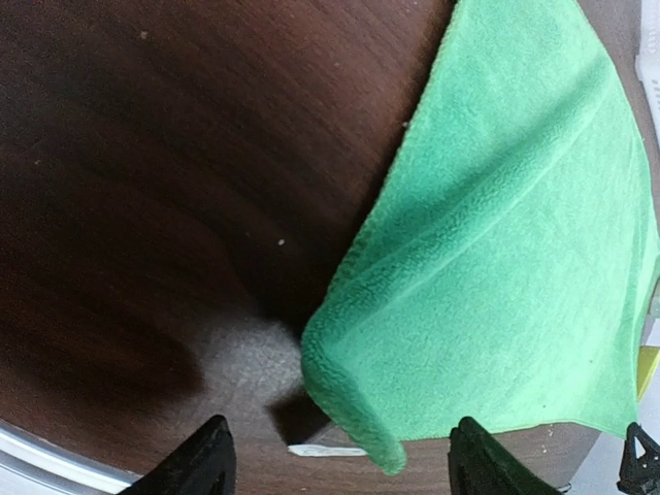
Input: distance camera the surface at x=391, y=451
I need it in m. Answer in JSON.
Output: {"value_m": 0.096}
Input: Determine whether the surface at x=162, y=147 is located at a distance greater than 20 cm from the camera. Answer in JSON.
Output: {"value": false}
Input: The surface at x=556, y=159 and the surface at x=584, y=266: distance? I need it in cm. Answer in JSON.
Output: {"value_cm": 11.3}
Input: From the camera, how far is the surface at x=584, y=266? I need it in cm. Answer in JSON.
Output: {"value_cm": 22.0}
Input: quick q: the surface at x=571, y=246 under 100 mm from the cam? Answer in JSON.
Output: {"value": false}
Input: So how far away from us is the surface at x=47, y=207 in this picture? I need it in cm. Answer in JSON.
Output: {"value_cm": 7.1}
